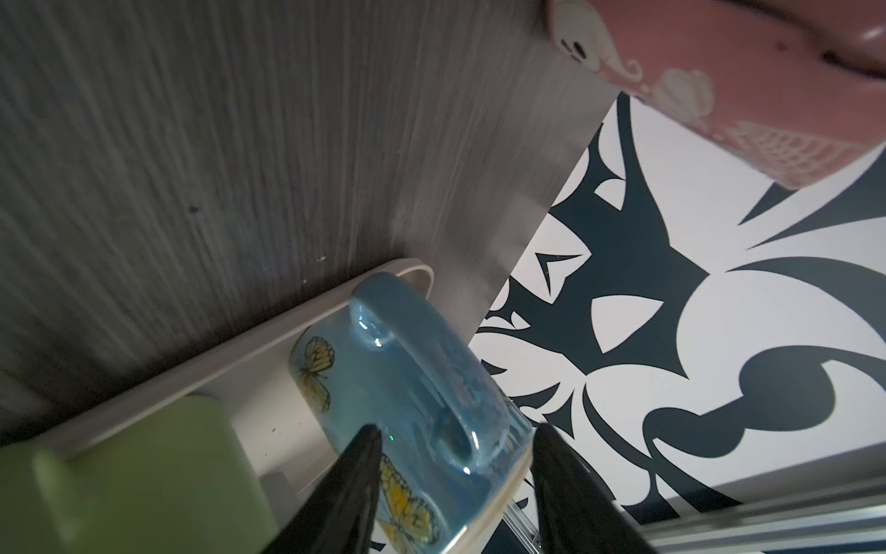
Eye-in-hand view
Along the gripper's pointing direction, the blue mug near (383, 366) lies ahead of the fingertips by 46 mm.
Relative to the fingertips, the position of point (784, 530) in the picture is lower.
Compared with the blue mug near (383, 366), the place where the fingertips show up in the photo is lower.
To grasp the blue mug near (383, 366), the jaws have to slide left.
